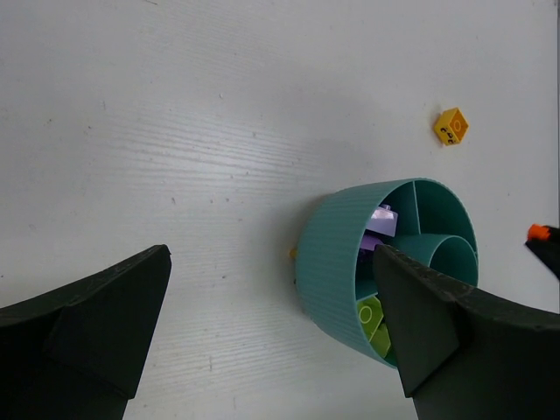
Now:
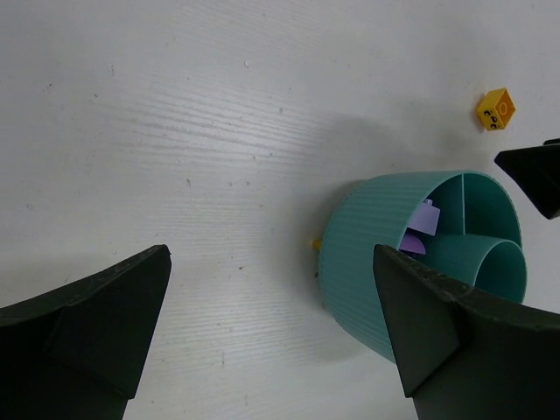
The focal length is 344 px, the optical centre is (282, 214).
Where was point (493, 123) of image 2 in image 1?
[449, 139]
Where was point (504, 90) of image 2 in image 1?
[456, 109]
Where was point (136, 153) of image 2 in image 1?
[126, 176]
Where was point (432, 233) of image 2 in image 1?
[392, 234]
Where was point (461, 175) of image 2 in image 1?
[412, 182]
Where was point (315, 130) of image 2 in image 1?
[286, 151]
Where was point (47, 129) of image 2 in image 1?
[47, 158]
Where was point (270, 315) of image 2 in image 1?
[253, 320]
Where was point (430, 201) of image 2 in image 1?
[388, 206]
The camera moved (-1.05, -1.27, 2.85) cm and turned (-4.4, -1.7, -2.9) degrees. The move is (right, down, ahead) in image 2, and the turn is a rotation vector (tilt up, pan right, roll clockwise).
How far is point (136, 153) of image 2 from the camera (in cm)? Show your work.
In image 1: (126, 176)
Lens distortion: small
Corrected for the turn = (126, 176) rotated by (4.4, 1.7, 2.9) degrees = (139, 142)
Parallax in y = 142 - 153 = -11 px
Pixels from centre = 142 - 214 = -72 px
Depth = (focal length * move down - pixels from centre * move ahead) / parallax = (344 * (-1.27) - (-72) * 2.85) / (-11) = (-436.88 - (-205.2)) / (-11) = -231.68 / (-11) = 21.1 cm
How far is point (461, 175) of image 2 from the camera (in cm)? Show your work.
In image 1: (412, 182)
Lens distortion: small
Corrected for the turn = (412, 182) rotated by (4.4, 1.7, 2.9) degrees = (427, 162)
Parallax in x = 427 - 461 = -34 px
Pixels from centre = 427 - 282 = 145 px
Depth = (focal length * move right - pixels from centre * move ahead) / parallax = (344 * (-1.05) - 145 * 2.85) / (-34) = (-361.2 - 413.25) / (-34) = -774.45 / (-34) = 22.8 cm
